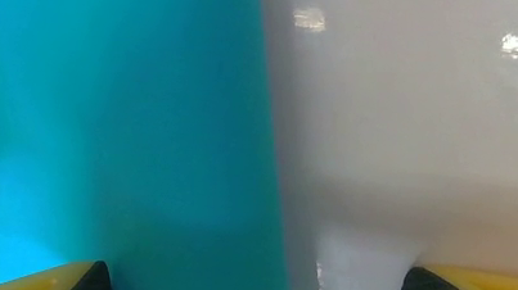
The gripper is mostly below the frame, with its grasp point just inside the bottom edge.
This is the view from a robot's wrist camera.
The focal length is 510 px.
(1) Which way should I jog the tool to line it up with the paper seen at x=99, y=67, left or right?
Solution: Left
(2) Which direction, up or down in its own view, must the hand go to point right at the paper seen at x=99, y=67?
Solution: Up
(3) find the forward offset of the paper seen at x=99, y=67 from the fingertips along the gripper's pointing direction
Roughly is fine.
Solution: 0.01 meters
